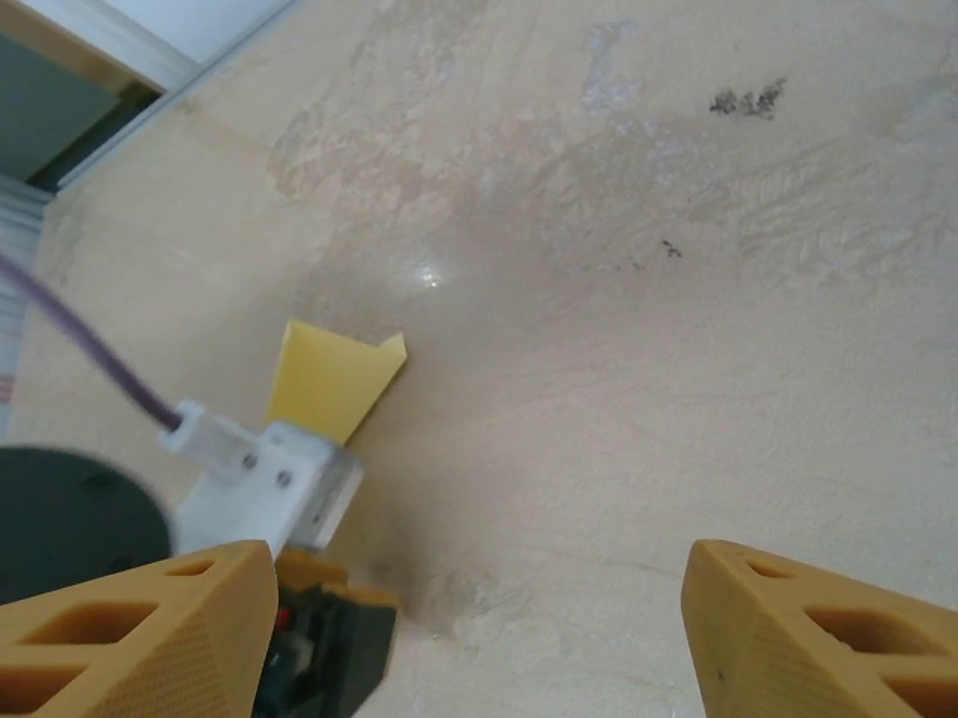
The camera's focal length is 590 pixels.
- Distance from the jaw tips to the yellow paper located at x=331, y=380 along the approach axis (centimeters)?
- About 23.9 cm, forward only.
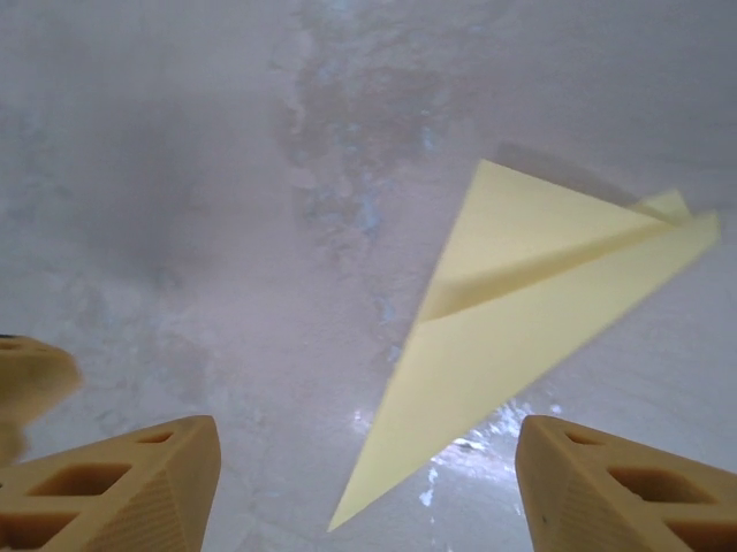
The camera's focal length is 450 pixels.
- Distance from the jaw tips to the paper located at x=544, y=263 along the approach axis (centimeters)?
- About 9.0 cm, forward only.
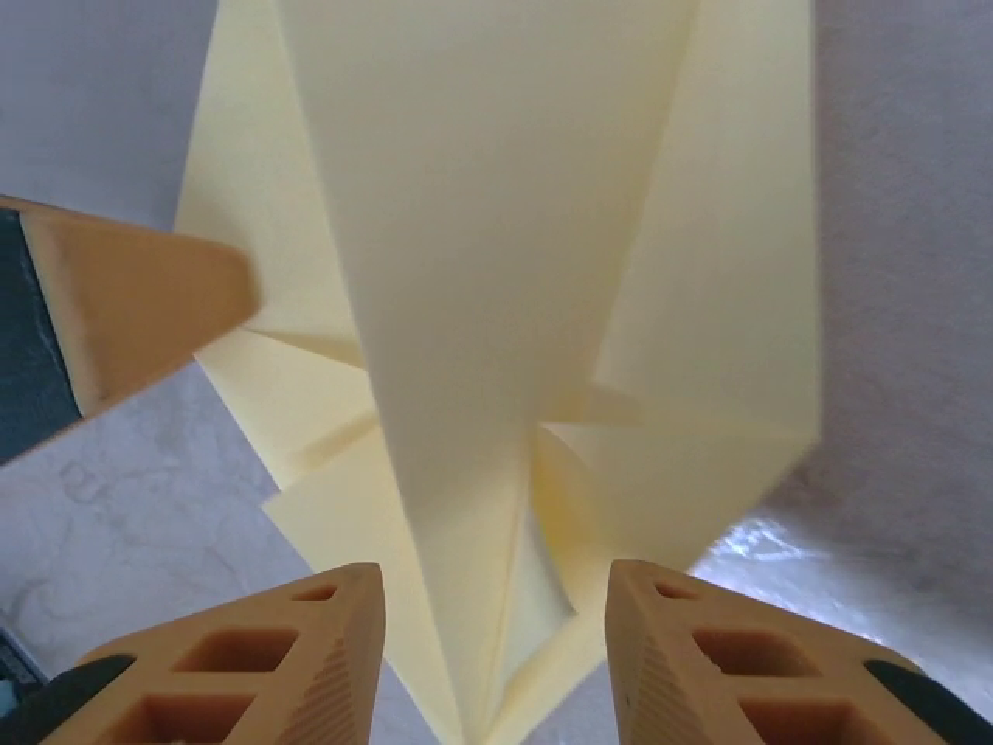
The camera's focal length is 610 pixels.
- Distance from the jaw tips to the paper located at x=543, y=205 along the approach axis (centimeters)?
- About 4.9 cm, forward only.
